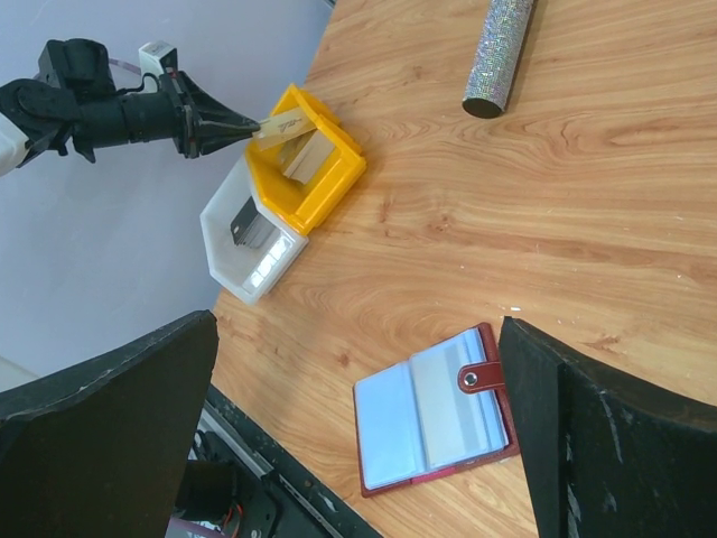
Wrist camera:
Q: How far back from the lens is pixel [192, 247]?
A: 797 millimeters
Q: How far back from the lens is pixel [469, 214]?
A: 441 millimeters
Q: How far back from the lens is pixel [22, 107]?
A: 481 millimeters
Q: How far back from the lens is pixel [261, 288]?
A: 613 millimeters
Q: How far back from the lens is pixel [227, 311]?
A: 729 millimeters
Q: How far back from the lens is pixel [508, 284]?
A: 386 millimeters
